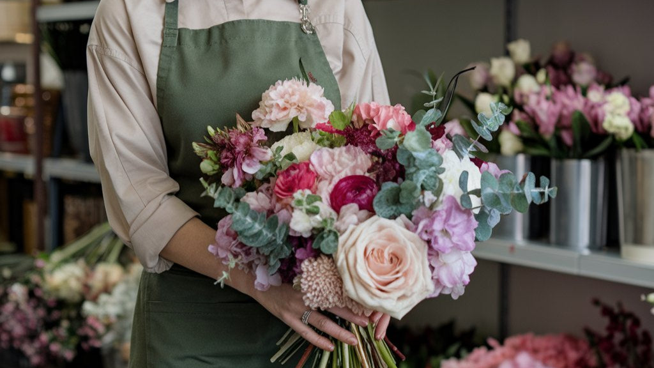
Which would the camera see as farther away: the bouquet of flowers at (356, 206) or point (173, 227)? Farther: point (173, 227)
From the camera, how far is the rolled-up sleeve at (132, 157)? Roughly 1.36 m from the viewpoint.
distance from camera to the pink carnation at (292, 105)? Close to 1.26 m.
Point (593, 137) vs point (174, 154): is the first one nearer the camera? no
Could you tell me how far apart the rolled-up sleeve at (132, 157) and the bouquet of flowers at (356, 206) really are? I get 0.36 m.
